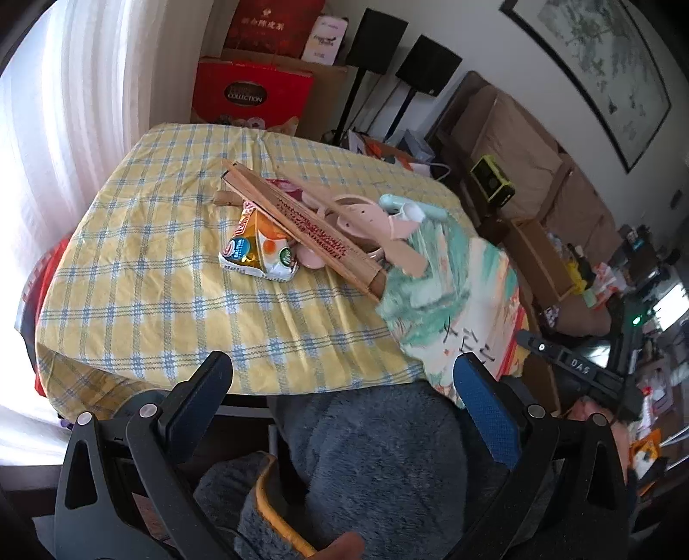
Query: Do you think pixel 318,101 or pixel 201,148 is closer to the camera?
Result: Of pixel 318,101 and pixel 201,148, nearest the camera position is pixel 201,148.
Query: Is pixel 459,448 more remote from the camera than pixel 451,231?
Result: no
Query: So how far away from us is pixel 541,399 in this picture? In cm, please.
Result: The camera is separated from pixel 541,399 by 45.0 cm.
